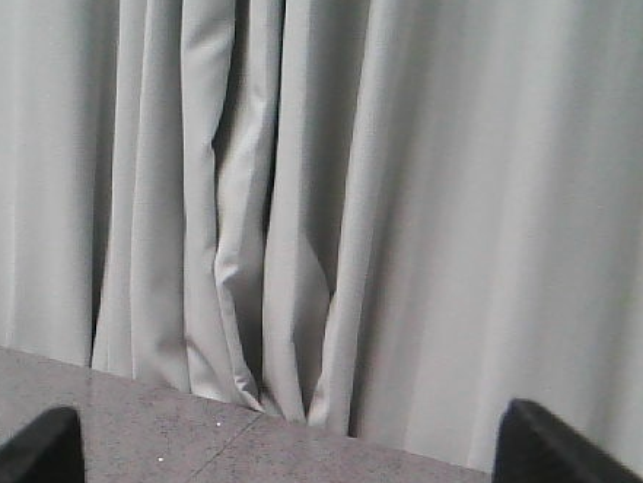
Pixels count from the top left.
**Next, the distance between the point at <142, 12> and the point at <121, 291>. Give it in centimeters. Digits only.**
27.3

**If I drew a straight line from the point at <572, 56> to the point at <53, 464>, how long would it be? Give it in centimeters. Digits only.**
56.9

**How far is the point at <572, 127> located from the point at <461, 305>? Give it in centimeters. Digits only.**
17.7

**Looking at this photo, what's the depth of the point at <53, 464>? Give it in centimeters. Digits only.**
9.8

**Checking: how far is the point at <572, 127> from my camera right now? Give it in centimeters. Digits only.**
58.9

